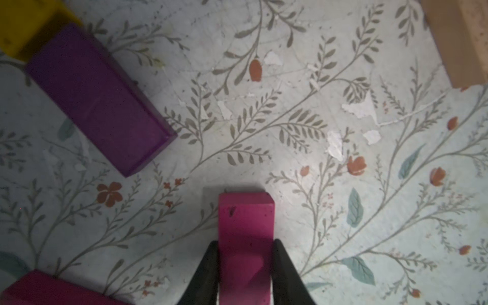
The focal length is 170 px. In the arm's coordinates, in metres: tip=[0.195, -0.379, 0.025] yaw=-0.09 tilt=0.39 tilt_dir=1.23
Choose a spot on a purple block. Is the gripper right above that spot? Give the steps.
Purple block: at (97, 100)
Going straight down, the gripper lands at: (243, 248)
Gap right in the picture ≈ -0.065 m
Gap up in the picture ≈ 0.073 m
Picture right, in the arm's axes = (cos(yaw), sin(yaw)) = (cos(-0.09), sin(-0.09)) = (0.996, -0.090)
Picture up, in the arm's axes = (-sin(yaw), cos(yaw)) = (0.090, 0.996)
Move = gap right * picture right + gap up * picture up = -0.065 * (0.996, -0.090) + 0.073 * (0.090, 0.996) = (-0.058, 0.079) m
Goal = tip + move = (0.195, -0.379) + (-0.058, 0.079) = (0.137, -0.300) m
Length of the move = sqrt((-0.058)^2 + 0.079^2) = 0.098 m
Lined up (within 0.02 m)? 0.098 >= 0.02, so no
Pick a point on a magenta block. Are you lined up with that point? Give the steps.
Magenta block: at (246, 219)
Going straight down, the gripper lands at: (243, 248)
Gap right in the picture ≈ 0.000 m
Gap up in the picture ≈ 0.020 m
Picture right, in the arm's axes = (cos(yaw), sin(yaw)) = (cos(-0.09), sin(-0.09)) = (0.996, -0.090)
Picture up, in the arm's axes = (-sin(yaw), cos(yaw)) = (0.090, 0.996)
Move = gap right * picture right + gap up * picture up = 0.000 * (0.996, -0.090) + 0.020 * (0.090, 0.996) = (0.002, 0.020) m
Goal = tip + move = (0.195, -0.379) + (0.002, 0.020) = (0.197, -0.359) m
Length of the move = sqrt(0.002^2 + 0.020^2) = 0.02010 m
Lined up (within 0.02 m)? 0.02010 >= 0.02, so no
